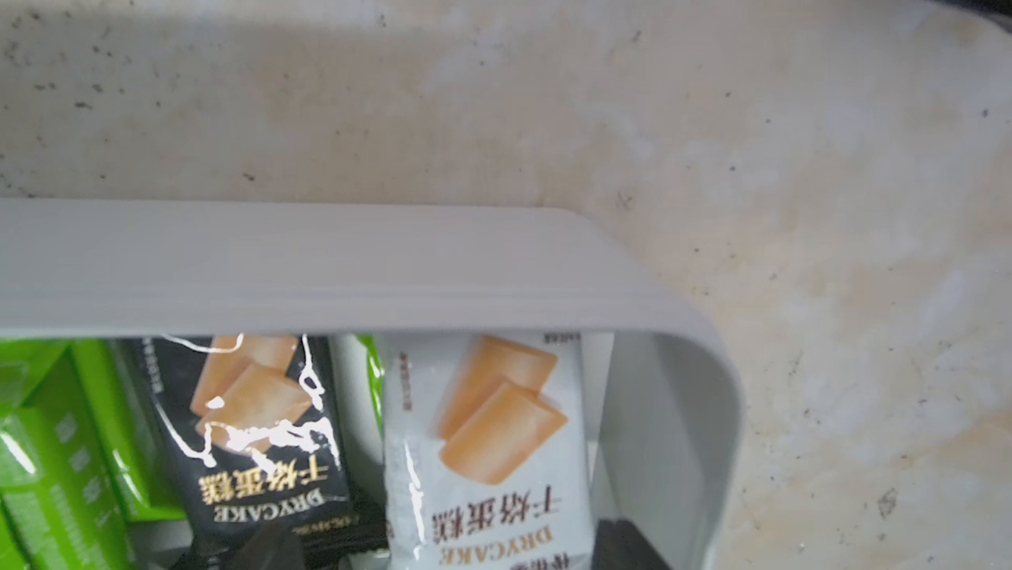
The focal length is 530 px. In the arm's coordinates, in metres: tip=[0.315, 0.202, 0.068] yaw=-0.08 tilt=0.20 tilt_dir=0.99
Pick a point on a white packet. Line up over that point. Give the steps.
White packet: pixel (485, 438)
Where the gripper would land: (445, 444)
Offset right in the image ≈ 0.008 m
Offset up in the image ≈ 0.000 m
Image right, in the arm's axes = (cos(yaw), sin(yaw)) = (cos(-0.08), sin(-0.08)) = (0.997, -0.080)
Image up, in the arm's axes = (-sin(yaw), cos(yaw)) = (0.080, 0.997)
Move = offset right × image right + offset up × image up = 0.008 × (0.997, -0.080) + 0.000 × (0.080, 0.997) = (0.008, -0.001) m
Target = tip + move = (0.315, 0.202) + (0.008, -0.001) = (0.323, 0.201) m
Length of the move = √(0.008² + (-0.001)²) = 0.008 m
Already lined up (within 0.02 m)? 0.008 < 0.02, so yes
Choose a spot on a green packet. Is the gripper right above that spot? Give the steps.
Green packet: pixel (128, 438)
Where the gripper would land: (445, 444)
Offset right in the image ≈ -0.075 m
Offset up in the image ≈ -0.007 m
Image right, in the arm's axes = (cos(yaw), sin(yaw)) = (cos(-0.08), sin(-0.08)) = (0.997, -0.080)
Image up, in the arm's axes = (-sin(yaw), cos(yaw)) = (0.080, 0.997)
Move = offset right × image right + offset up × image up = -0.075 × (0.997, -0.080) + (-0.007) × (0.080, 0.997) = (-0.075, -0.001) m
Target = tip + move = (0.315, 0.202) + (-0.075, -0.001) = (0.240, 0.201) m
Length of the move = √((-0.075)² + (-0.001)²) = 0.075 m
Lined up (within 0.02 m)? 0.075 ≥ 0.02, so no
